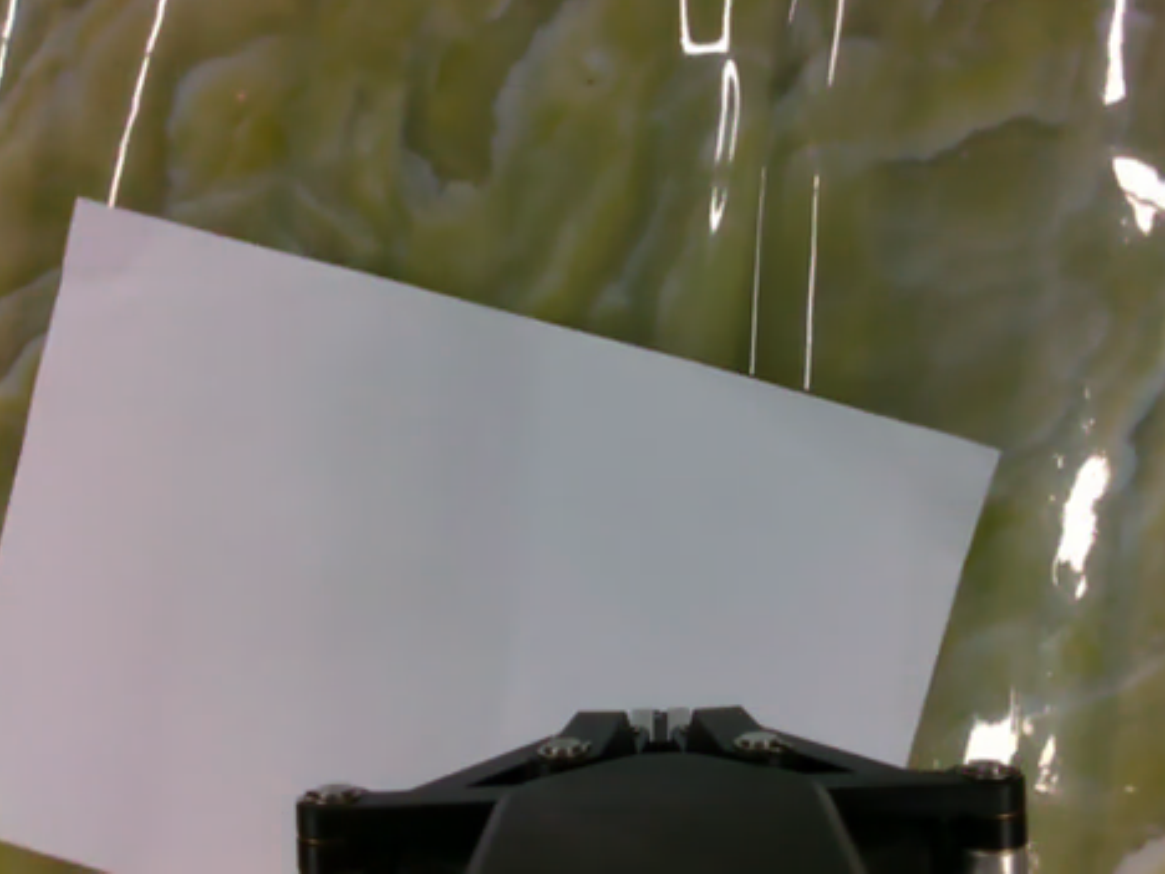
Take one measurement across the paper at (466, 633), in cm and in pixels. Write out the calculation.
Actual size: about 30.0 cm
Endpoints: (9, 512), (907, 750)
Size in the image = sqrt((907 - 9)^2 + (750 - 512)^2) = 929 px
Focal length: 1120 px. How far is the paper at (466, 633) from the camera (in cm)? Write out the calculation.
Distance from the camera = focal length * actual size / size in the image = 1120 * 30.0 / 929 = 36.2 cm
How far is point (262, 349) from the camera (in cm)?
36.4
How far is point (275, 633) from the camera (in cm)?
36.4
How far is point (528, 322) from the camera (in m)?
0.355
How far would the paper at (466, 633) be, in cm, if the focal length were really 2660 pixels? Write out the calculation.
Distance from the camera = focal length * actual size / size in the image = 2660 * 30.0 / 929 = 85.9 cm
